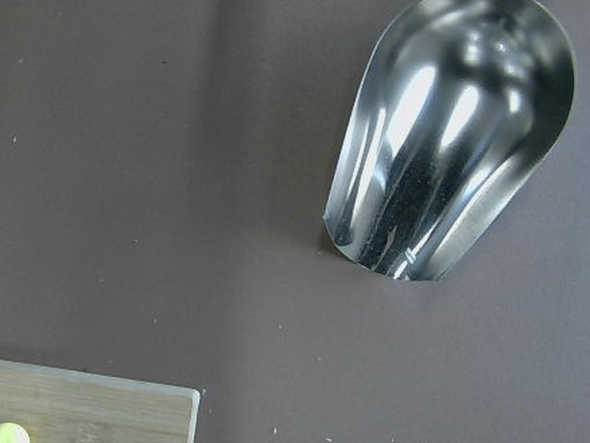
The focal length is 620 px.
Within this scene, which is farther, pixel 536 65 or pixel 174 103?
pixel 174 103

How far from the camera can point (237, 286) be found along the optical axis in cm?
33.3

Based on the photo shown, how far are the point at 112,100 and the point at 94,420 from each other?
0.554ft

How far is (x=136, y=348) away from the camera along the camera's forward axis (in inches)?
13.05

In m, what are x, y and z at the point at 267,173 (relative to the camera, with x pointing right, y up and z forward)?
(-0.015, 0.026, 0.334)

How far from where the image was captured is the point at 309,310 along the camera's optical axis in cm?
33.3

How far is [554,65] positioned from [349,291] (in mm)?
149

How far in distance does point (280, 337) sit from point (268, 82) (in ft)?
0.449

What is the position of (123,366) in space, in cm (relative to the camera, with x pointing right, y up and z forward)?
(-9.2, -7.8, 33.1)

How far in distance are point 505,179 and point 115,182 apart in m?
0.201

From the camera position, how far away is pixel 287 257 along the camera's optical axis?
333mm

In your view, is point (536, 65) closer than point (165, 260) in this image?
Yes

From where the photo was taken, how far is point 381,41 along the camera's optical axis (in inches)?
11.69

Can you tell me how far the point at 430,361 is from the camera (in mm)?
332

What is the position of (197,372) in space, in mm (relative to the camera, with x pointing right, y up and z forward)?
(-52, -81, 331)

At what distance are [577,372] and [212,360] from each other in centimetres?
19.4

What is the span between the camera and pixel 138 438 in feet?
1.032

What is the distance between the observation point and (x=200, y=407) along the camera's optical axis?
331 mm

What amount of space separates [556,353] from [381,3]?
0.209 meters

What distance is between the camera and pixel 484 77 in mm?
309
